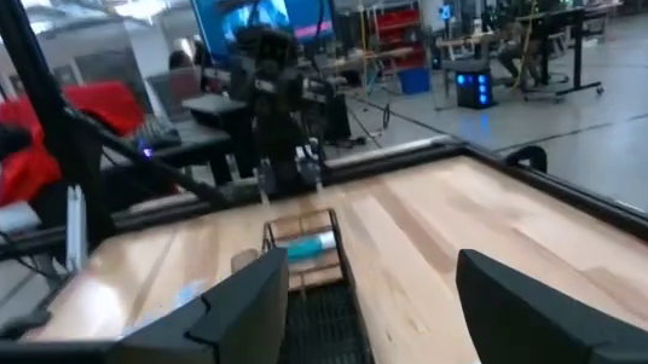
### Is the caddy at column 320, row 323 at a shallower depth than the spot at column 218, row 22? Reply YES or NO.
YES.

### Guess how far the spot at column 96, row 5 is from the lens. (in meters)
4.422 meters from the camera.

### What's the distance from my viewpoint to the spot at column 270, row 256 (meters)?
About 0.098 meters from the camera.

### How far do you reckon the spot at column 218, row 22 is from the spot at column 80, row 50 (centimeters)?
I get 397.6 centimeters.

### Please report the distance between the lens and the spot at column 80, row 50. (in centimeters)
Estimated at 451.1 centimeters.

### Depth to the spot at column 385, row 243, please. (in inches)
Somewhere near 20.6 inches.

